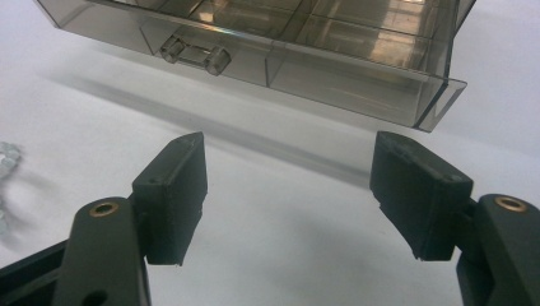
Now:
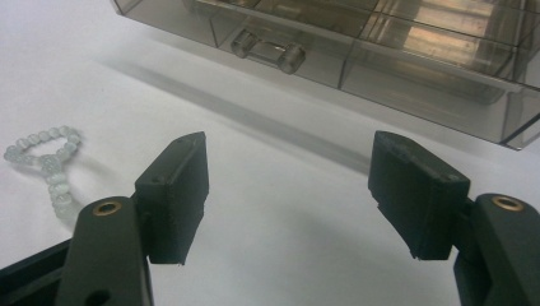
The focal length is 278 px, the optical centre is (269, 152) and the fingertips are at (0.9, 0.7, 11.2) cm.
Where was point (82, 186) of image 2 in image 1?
[21, 201]
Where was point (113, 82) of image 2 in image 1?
[57, 95]
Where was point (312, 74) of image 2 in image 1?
[241, 74]
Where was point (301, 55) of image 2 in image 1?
[225, 57]
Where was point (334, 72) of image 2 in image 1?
[261, 71]
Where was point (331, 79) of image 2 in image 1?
[260, 78]
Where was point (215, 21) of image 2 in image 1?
[146, 29]
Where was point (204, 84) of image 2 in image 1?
[150, 92]
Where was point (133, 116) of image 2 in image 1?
[77, 128]
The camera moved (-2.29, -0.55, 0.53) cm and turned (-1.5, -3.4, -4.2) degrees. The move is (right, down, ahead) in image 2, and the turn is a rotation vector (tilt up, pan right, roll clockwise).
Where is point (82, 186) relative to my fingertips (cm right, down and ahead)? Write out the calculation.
Match in image 1: (21, 201)
Lens distortion: small
With the camera's turn undone = (21, 201) rotated by (1.5, 3.4, 4.2) degrees = (47, 175)
Disparity in x = 47 − 82 = -35 px
Pixels from centre = 47 − 269 = -222 px
Depth = (focal length × move right − pixels from centre × move ahead) ÷ disparity = (278 × (-2.29) − (-222) × 0.53) ÷ (-35) = (-636.62 − (-117.66)) ÷ (-35) = -518.96 ÷ (-35) = 14.8 cm
Right of the camera = (x − centre x) × depth ÷ focal length = (82 − 269) × 14.8 ÷ 278 = -10.0 cm
Down from the camera = (y − centre y) × depth ÷ focal length = (186 − 152) × 14.8 ÷ 278 = 1.8 cm
Offset = (right, down, depth) − fingertips = (-10.0, 1.8, 14.8) − (0.9, 0.7, 11.2) = (-10.9, 1.1, 3.6) cm
Between the fingers? no
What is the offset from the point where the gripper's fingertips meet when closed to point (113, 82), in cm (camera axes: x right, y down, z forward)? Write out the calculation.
Match in image 1: (57, 95)
Lens distortion: small
With the camera's turn undone = (57, 95) rotated by (1.5, 3.4, 4.2) degrees = (86, 76)
Disparity in x = 86 − 113 = -27 px
Pixels from centre = 86 − 269 = -183 px
Depth = (focal length × move right − pixels from centre × move ahead) ÷ disparity = (278 × (-2.29) − (-183) × 0.53) ÷ (-27) = (-636.62 − (-96.99)) ÷ (-27) = -539.63 ÷ (-27) = 20.0 cm
Right of the camera = (x − centre x) × depth ÷ focal length = (113 − 269) × 20.0 ÷ 278 = -11.2 cm
Down from the camera = (y − centre y) × depth ÷ focal length = (82 − 152) × 20.0 ÷ 278 = -5.0 cm
Offset = (right, down, depth) − fingertips = (-11.2, -5.0, 20.0) − (0.9, 0.7, 11.2) = (-12.1, -5.7, 8.8) cm
Between the fingers? no
